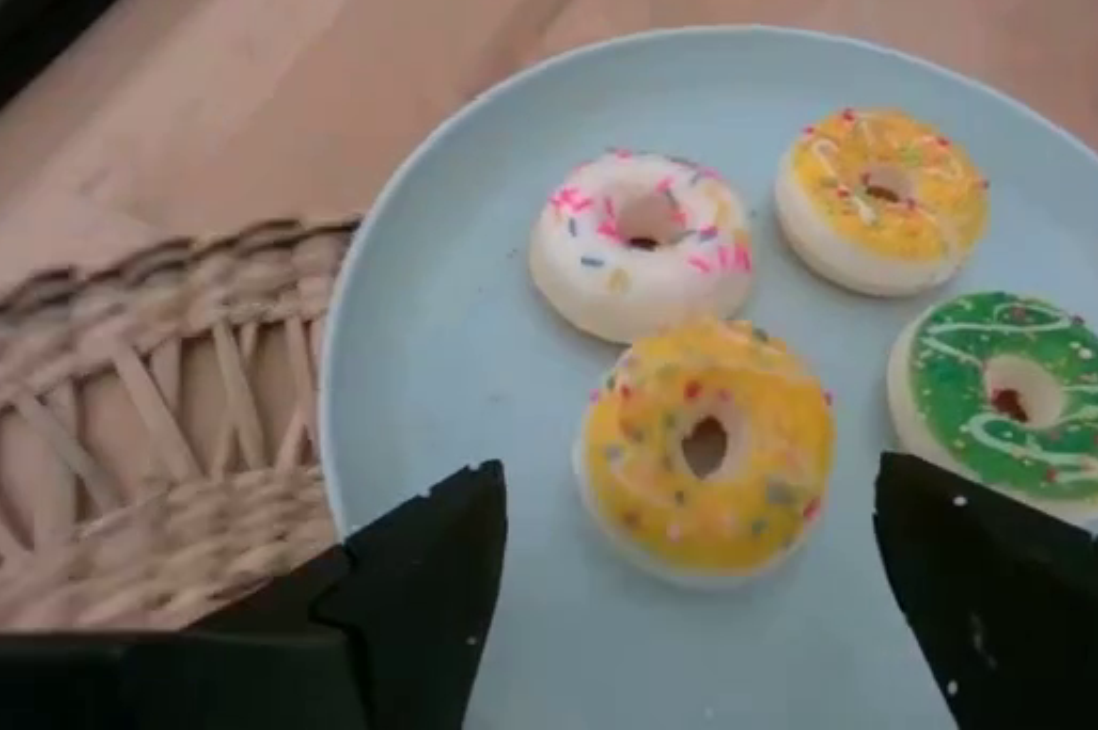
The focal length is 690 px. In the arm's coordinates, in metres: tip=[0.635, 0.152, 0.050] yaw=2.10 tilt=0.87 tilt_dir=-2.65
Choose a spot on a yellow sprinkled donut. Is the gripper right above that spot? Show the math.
Yellow sprinkled donut: at (706, 442)
Going straight down, the gripper lands at: (684, 473)
Offset right in the image ≈ 0.005 m
Offset up in the image ≈ 0.009 m
Image right, in the arm's axes = (cos(yaw), sin(yaw)) = (cos(2.10), sin(2.10)) = (-0.505, 0.863)
Image up, in the arm's axes = (-sin(yaw), cos(yaw)) = (-0.863, -0.505)
Move = offset right · image right + offset up · image up = 0.005 · (-0.505, 0.863) + 0.009 · (-0.863, -0.505) = (-0.010, 0.000) m
Target = tip + move = (0.635, 0.152) + (-0.010, 0.000) = (0.625, 0.152) m
Length of the move = √((-0.010)² + 0.000²) = 0.010 m
Lined up (within 0.02 m)? 0.010 < 0.02, so yes
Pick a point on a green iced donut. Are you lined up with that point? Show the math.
Green iced donut: at (1020, 398)
Going straight down, the gripper lands at: (684, 473)
Offset right in the image ≈ 0.062 m
Offset up in the image ≈ 0.017 m
Image right, in the arm's axes = (cos(yaw), sin(yaw)) = (cos(2.10), sin(2.10)) = (-0.505, 0.863)
Image up, in the arm's axes = (-sin(yaw), cos(yaw)) = (-0.863, -0.505)
Move = offset right · image right + offset up · image up = 0.062 · (-0.505, 0.863) + 0.017 · (-0.863, -0.505) = (-0.046, 0.045) m
Target = tip + move = (0.635, 0.152) + (-0.046, 0.045) = (0.589, 0.197) m
Length of the move = √((-0.046)² + 0.045²) = 0.064 m
Lined up (within 0.02 m)? 0.064 ≥ 0.02, so no
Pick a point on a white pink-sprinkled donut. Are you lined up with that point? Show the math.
White pink-sprinkled donut: at (641, 240)
Going straight down, the gripper lands at: (684, 473)
Offset right in the image ≈ -0.006 m
Offset up in the image ≈ 0.049 m
Image right, in the arm's axes = (cos(yaw), sin(yaw)) = (cos(2.10), sin(2.10)) = (-0.505, 0.863)
Image up, in the arm's axes = (-sin(yaw), cos(yaw)) = (-0.863, -0.505)
Move = offset right · image right + offset up · image up = -0.006 · (-0.505, 0.863) + 0.049 · (-0.863, -0.505) = (-0.039, -0.030) m
Target = tip + move = (0.635, 0.152) + (-0.039, -0.030) = (0.596, 0.122) m
Length of the move = √((-0.039)² + (-0.030)²) = 0.049 m
Lined up (within 0.02 m)? 0.049 ≥ 0.02, so no
